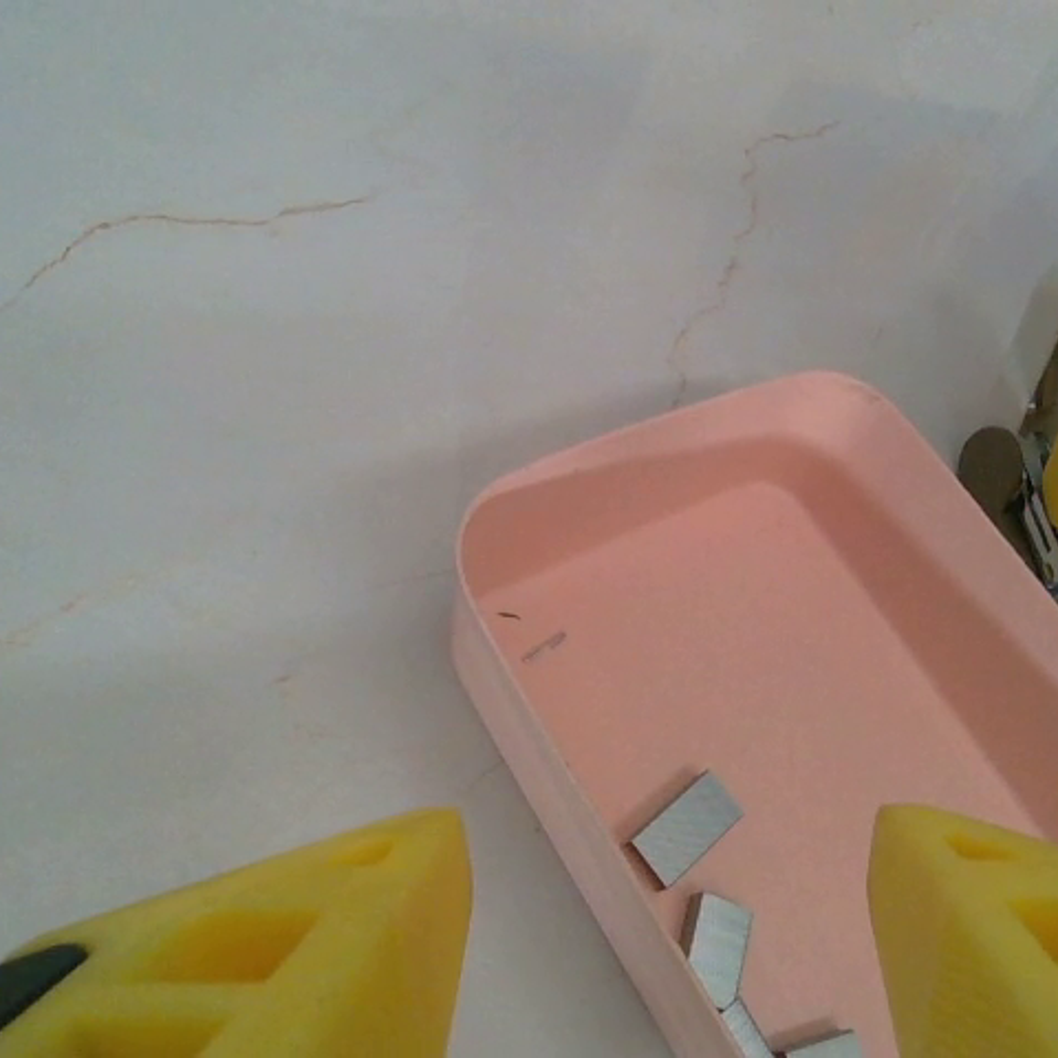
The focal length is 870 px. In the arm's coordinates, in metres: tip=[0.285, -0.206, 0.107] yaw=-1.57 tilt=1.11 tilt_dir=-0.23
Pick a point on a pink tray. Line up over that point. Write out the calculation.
Pink tray: at (832, 422)
Spot straight below the gripper: (477, 970)
Error right in the image ≈ 0.074 m
Error up in the image ≈ 0.132 m
Image right, in the arm's axes = (cos(yaw), sin(yaw)) = (cos(-1.57), sin(-1.57)) = (0.001, -1.000)
Image up, in the arm's axes = (-sin(yaw), cos(yaw)) = (1.000, 0.001)
Move = error right × image right + error up × image up = 0.074 × (0.001, -1.000) + 0.132 × (1.000, 0.001) = (0.132, -0.074) m
New position = tip + move = (0.285, -0.206) + (0.132, -0.074) = (0.417, -0.280) m
Length of the move = √(0.132² + (-0.074)²) = 0.151 m
Lined up before moving (within 0.02 m)? 0.151 ≥ 0.02, so no
